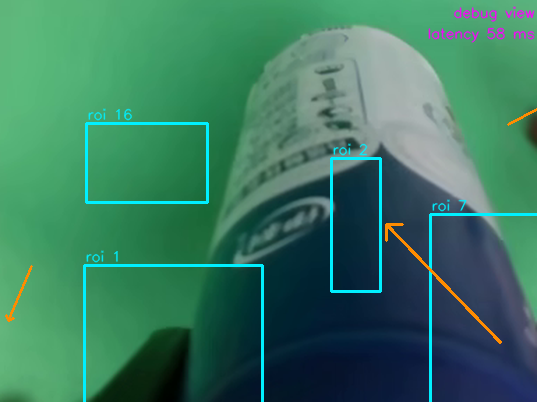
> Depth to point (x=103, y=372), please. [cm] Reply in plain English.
It's 35.2 centimeters away.
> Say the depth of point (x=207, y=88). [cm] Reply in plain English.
Estimated at 38.6 centimeters.
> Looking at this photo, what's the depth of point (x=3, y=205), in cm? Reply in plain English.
It's about 33.8 centimeters away.
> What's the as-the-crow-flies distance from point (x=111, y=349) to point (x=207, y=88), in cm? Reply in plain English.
12.1 centimeters or so.
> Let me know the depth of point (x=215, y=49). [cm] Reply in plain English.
Around 39.0 centimeters.
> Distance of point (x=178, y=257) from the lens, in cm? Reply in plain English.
I'd say 37.3 centimeters.
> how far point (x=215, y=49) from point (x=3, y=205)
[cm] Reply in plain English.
About 11.8 centimeters, straight-line.
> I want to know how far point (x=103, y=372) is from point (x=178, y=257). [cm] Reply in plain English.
It's about 5.6 centimeters.
